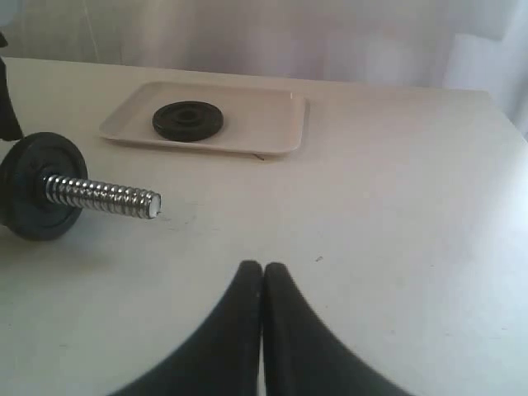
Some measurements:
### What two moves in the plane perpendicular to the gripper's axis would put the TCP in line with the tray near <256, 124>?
Left: 0.1 inches and down: 2.0 inches.

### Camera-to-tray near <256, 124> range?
Approximately 21.8 inches.

